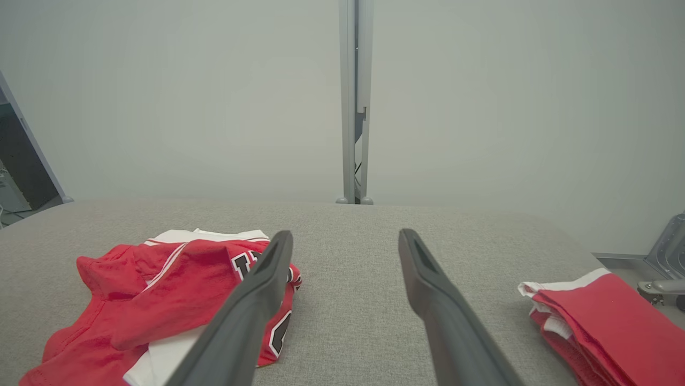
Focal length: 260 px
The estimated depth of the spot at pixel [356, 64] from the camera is 65 centimetres.
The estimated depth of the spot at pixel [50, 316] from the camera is 27 centimetres.
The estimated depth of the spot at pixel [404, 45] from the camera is 60 centimetres.
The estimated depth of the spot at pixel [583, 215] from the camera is 76 centimetres.
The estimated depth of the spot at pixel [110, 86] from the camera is 69 centimetres.
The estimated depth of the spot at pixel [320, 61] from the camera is 64 centimetres.
